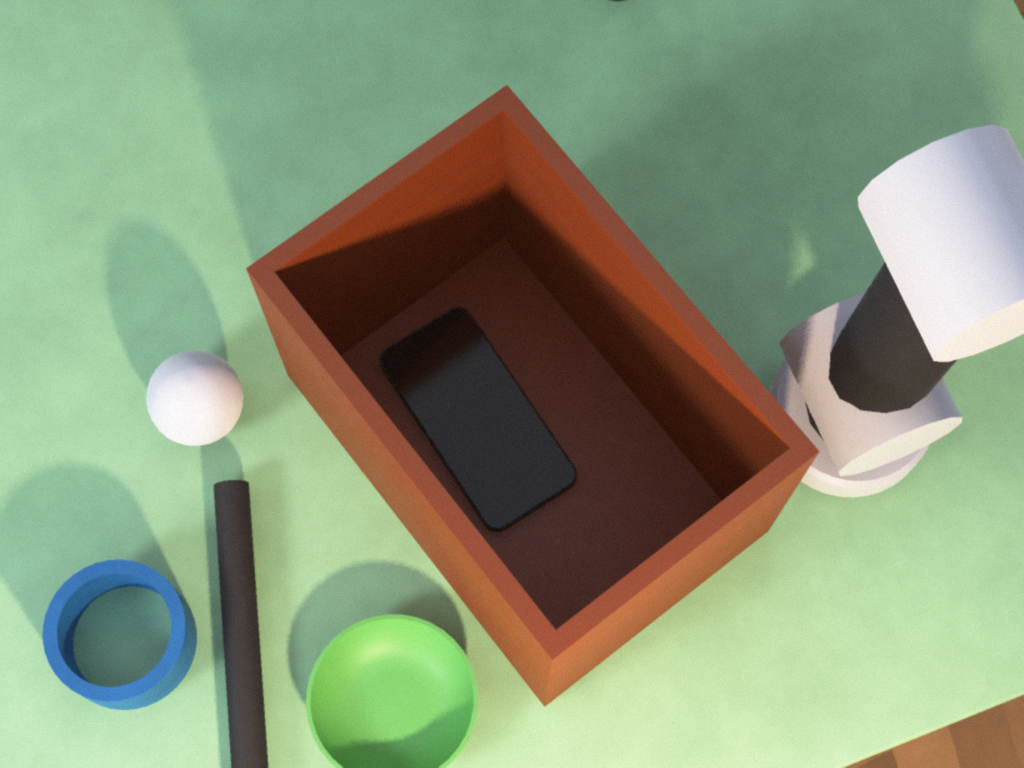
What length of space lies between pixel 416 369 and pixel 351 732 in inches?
10.20

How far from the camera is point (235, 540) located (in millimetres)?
1250

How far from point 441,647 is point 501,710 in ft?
0.197

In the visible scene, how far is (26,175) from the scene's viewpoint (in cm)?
135.6

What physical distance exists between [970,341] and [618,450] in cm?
36.7

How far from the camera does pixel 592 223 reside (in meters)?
1.124

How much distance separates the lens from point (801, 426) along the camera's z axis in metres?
1.265

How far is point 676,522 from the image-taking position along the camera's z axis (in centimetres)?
127.8

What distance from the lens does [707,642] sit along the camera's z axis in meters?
1.256

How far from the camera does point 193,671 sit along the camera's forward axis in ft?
4.099

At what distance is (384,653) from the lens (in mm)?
1247

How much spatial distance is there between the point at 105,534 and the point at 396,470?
0.286 metres

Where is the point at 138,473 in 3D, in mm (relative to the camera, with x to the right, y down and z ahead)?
(-265, 63, 1290)

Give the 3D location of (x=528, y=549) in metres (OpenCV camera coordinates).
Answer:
(0.012, 0.116, 1.272)

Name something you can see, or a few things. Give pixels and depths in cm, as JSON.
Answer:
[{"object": "bowl", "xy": [392, 696], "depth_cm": 124.1}]

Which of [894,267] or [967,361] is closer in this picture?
[894,267]

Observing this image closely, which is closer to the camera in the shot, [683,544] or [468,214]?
[683,544]

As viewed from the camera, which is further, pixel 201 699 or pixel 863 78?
pixel 863 78
